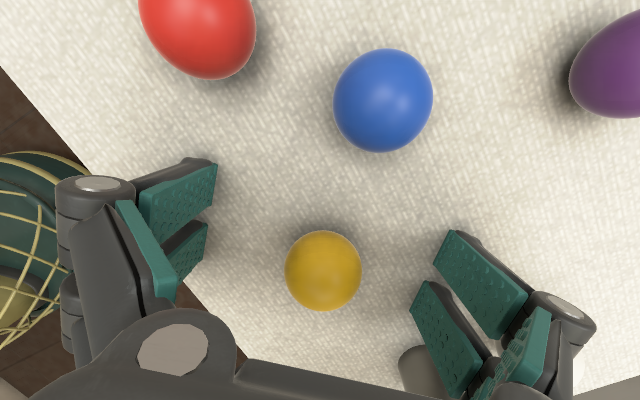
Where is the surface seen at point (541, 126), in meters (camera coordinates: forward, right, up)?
(0.109, 0.092, 0.031)

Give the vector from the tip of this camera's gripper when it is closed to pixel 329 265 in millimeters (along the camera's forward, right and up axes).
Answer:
(-29, 2, -3)

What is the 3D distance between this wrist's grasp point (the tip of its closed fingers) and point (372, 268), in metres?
0.03

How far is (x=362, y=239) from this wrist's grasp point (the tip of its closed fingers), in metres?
0.02

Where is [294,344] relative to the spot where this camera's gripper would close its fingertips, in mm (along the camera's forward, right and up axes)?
(23, -16, -61)

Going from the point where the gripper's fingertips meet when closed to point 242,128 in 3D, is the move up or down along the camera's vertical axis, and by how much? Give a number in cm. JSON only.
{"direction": "up", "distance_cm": 5.2}

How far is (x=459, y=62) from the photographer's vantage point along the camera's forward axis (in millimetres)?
102

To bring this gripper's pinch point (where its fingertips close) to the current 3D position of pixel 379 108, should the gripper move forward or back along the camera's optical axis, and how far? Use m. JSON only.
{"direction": "back", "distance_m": 0.051}

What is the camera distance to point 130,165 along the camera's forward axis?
4.59 inches

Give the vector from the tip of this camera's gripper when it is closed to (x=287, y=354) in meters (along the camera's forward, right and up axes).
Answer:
(0.026, -0.020, -0.068)

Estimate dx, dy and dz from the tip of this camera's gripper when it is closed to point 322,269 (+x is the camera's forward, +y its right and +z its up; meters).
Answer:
(-0.029, -0.001, -0.004)

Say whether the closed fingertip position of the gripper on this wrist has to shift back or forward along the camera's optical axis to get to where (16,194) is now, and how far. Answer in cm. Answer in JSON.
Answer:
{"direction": "forward", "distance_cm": 62.6}

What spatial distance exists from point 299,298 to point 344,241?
1.13 inches

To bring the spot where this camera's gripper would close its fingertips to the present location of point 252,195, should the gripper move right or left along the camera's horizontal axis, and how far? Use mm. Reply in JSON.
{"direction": "left", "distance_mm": 33}

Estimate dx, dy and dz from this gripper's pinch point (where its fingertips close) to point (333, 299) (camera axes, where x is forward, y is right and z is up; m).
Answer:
(-0.027, 0.004, -0.016)

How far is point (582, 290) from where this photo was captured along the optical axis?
0.14 metres

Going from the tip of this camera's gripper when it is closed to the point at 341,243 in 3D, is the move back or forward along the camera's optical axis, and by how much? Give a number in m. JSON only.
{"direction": "back", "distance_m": 0.021}

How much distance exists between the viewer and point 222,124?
0.11 meters

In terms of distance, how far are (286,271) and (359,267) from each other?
0.03m

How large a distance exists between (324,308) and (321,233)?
0.03 meters
